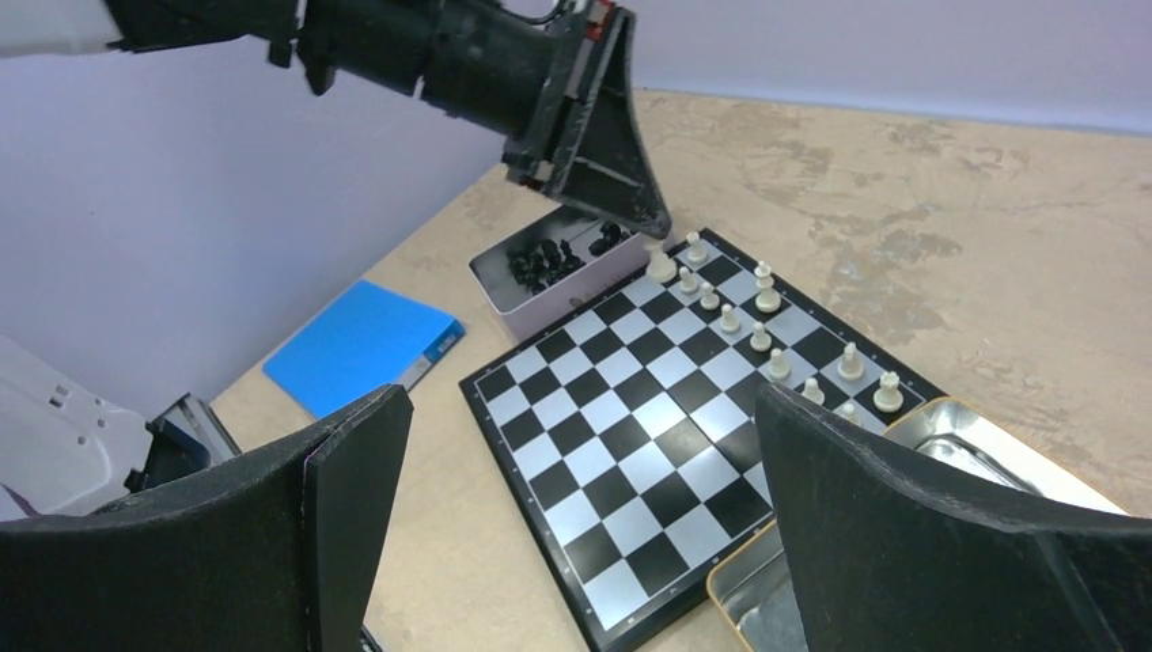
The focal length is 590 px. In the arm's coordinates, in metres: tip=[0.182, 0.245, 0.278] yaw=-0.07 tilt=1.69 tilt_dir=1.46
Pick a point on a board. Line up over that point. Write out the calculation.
Board: at (613, 404)
Going straight down, the gripper lands: below the picture
Offset right in the picture ≈ -0.059 m
Offset up in the picture ≈ 0.203 m
Picture right, in the arm's axes = (cos(yaw), sin(yaw)) = (cos(-0.07), sin(-0.07)) = (0.998, -0.070)
Picture up, in the arm's axes = (-sin(yaw), cos(yaw)) = (0.070, 0.998)
Move = offset right * picture right + offset up * picture up = -0.059 * (0.998, -0.070) + 0.203 * (0.070, 0.998) = (-0.045, 0.207) m
Target = tip + move = (0.182, 0.245) + (-0.045, 0.207) = (0.137, 0.452) m
Distance to move = sqrt((-0.045)^2 + 0.207^2) = 0.212 m
Lined up before moving (within 0.02 m)? 0.212 >= 0.02, so no
